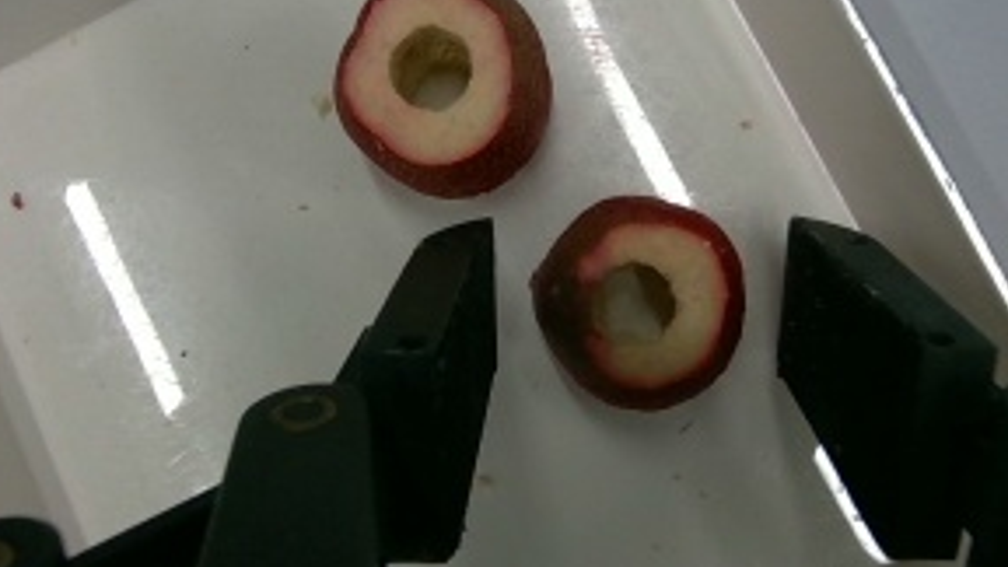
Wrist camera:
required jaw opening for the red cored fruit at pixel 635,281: 27 mm
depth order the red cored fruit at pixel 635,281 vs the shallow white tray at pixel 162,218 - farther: The shallow white tray
